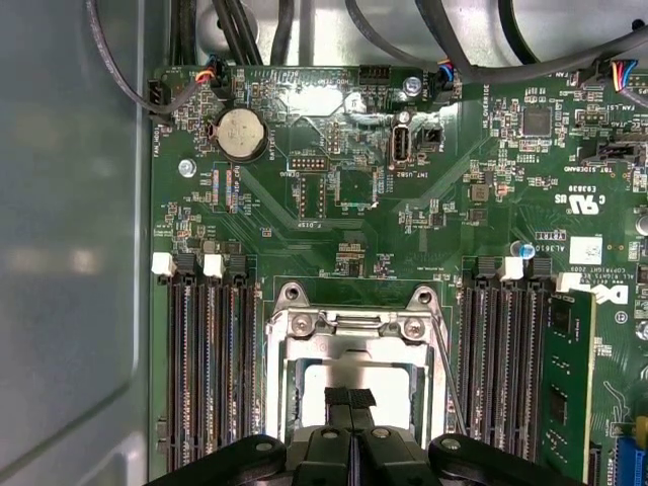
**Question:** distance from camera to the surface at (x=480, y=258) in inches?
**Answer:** 5.9 inches

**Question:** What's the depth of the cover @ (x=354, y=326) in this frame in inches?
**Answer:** 6.5 inches

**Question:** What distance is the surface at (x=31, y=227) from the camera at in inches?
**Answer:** 4.3 inches

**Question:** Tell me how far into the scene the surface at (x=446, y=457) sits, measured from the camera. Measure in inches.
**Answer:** 4.1 inches

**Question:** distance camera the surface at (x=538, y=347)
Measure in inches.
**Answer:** 6.4 inches

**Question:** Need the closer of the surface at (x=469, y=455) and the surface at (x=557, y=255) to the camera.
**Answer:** the surface at (x=469, y=455)

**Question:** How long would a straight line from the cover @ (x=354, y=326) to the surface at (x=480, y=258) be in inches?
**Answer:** 2.2 inches

